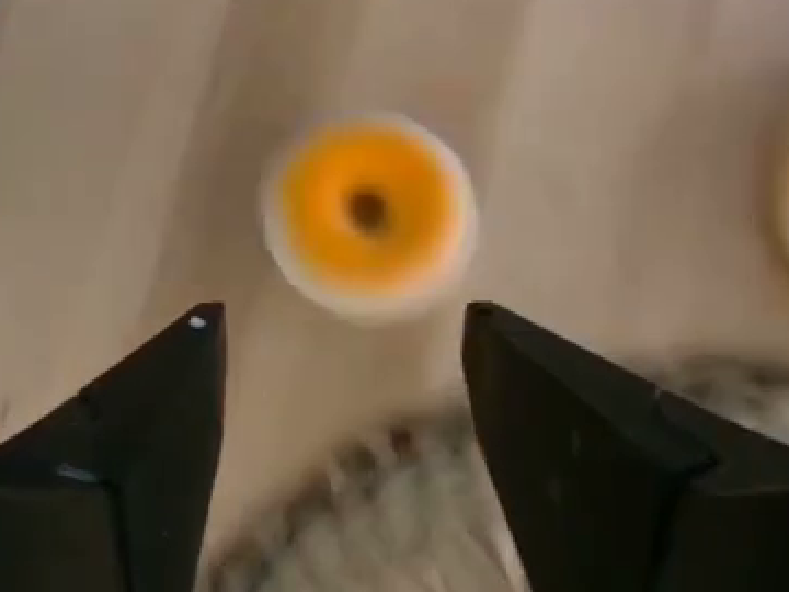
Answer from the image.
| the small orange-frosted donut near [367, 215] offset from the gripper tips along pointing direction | 5.3 cm. |
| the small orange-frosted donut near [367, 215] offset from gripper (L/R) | 0.6 cm right. |
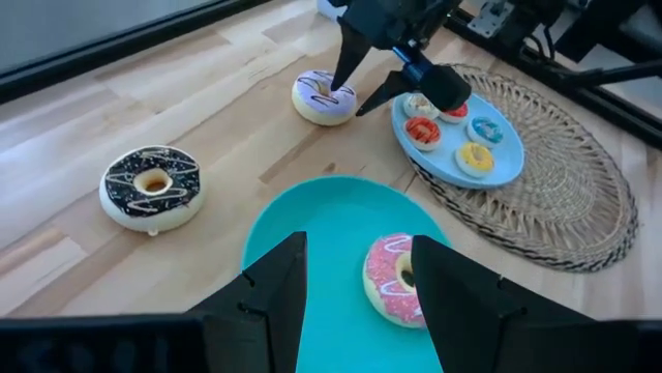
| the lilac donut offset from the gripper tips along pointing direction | 30.6 cm. |
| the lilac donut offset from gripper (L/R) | 2.3 cm left. |
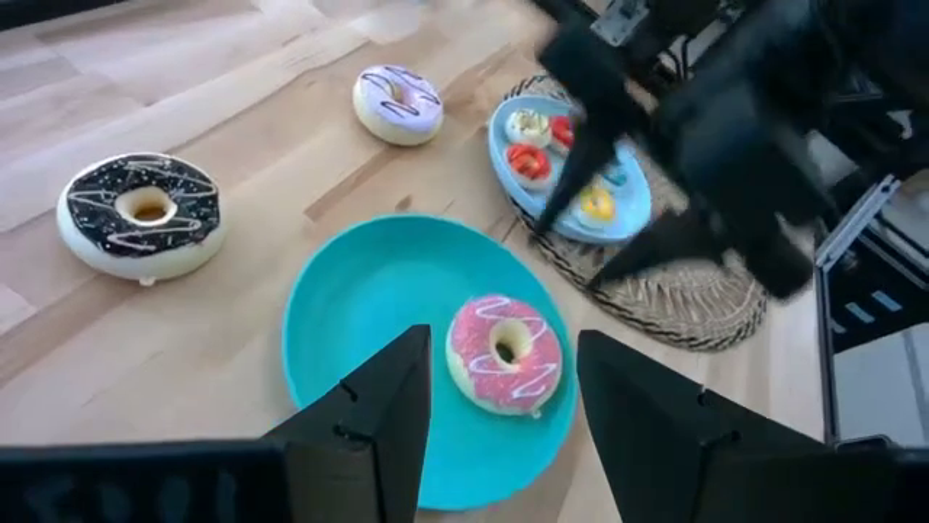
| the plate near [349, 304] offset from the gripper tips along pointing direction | 17.8 cm. |
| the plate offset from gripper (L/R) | 8.7 cm left. |
